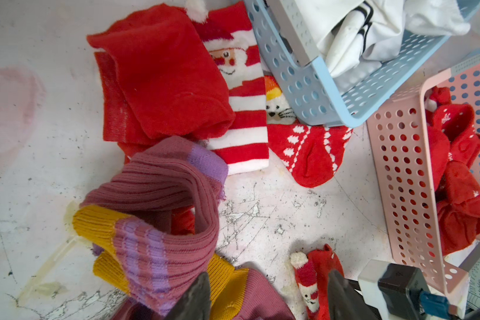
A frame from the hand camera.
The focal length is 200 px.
How far to go forward till I'm level with the red sock at (309, 147)? Use mm.
164 mm
How far to go forward till I'm level with the red-and-white sock at (223, 26)? Use mm.
166 mm
How far to go forward till I'm level with the pink basket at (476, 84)? Use mm.
282 mm
Is the target, the pink basket, left or right of where the fingers are?
right
Give the horizontal offset in the image from the fingertips to the red sock at (309, 147). Use mm.
right 49 mm
I'm trying to aim at the red-and-white sock at (223, 26) — tell me the sideways and up/down shift. Use mm.
left 44 mm and up 117 mm
